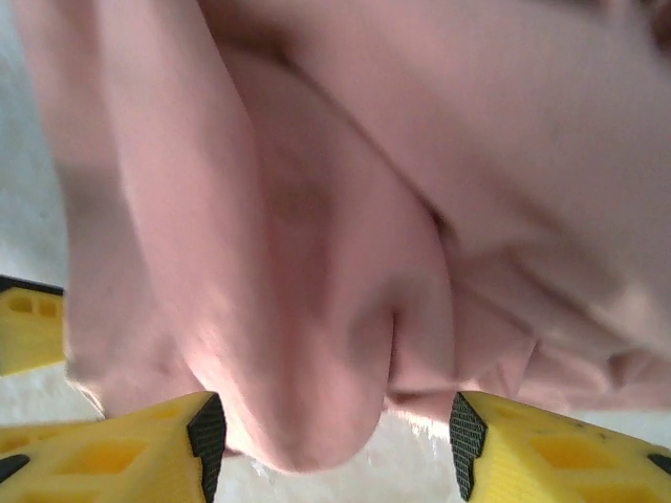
**Point (45, 206) is how far from the camera?**
The distance from the camera to point (45, 206) is 27.2 cm.

**How much distance separates the camera from point (436, 486)?**
Along the camera's viewing axis, point (436, 486) is 17.9 cm out.

**So how far away from us is point (127, 445) in this picture?**
The camera sees point (127, 445) at a depth of 7.0 cm.

